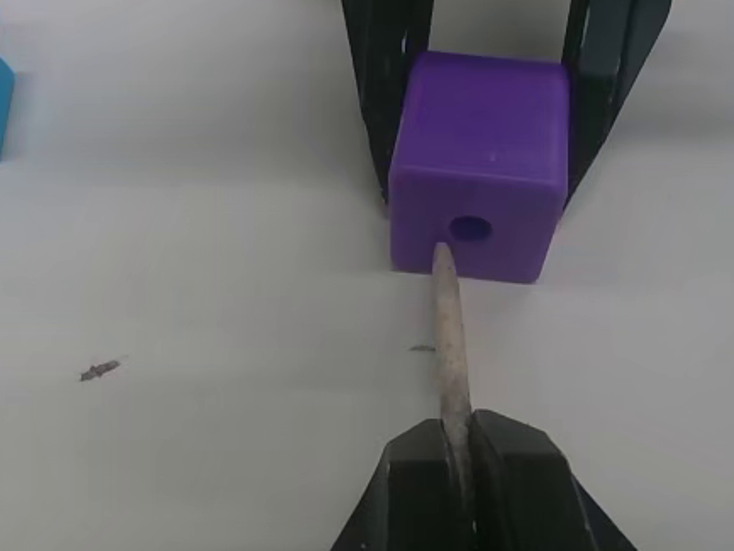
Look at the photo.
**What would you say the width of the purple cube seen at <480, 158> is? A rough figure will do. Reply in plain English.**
Side to side, the width of the purple cube seen at <480, 158> is about 0.03m.

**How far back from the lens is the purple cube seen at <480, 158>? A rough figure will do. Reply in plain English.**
From the lens, the purple cube seen at <480, 158> is about 0.11m away.

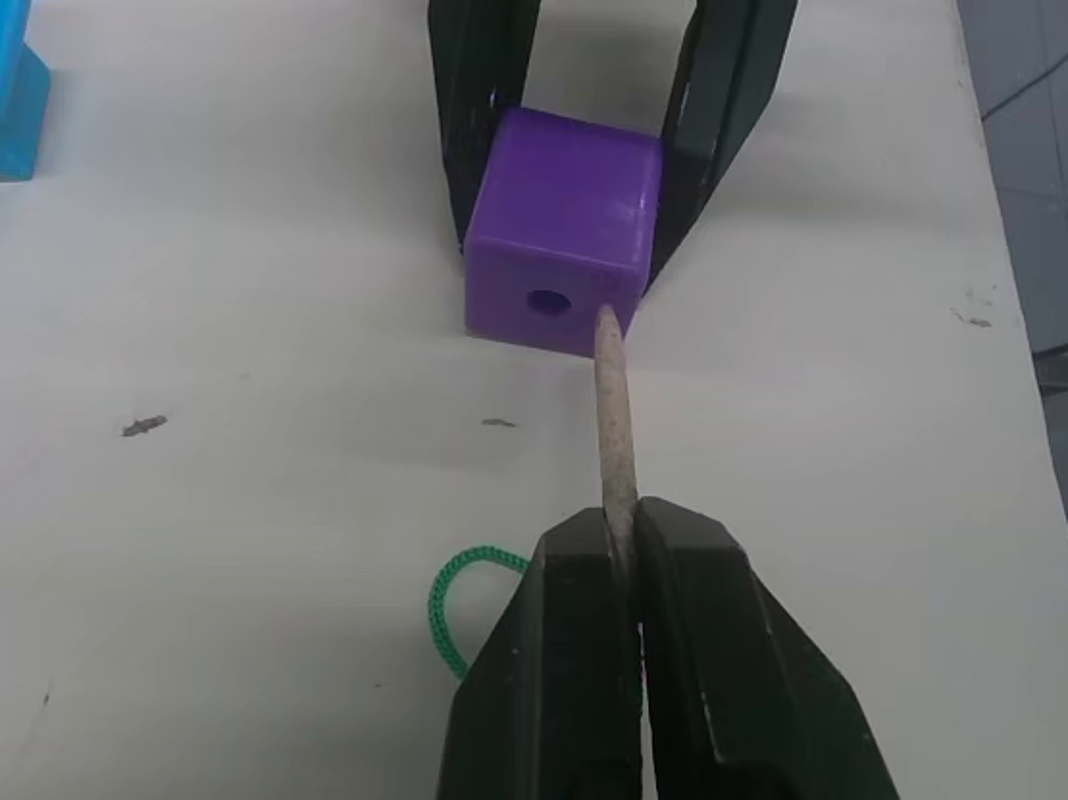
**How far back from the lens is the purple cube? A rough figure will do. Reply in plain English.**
From the lens, the purple cube is about 0.12m away.

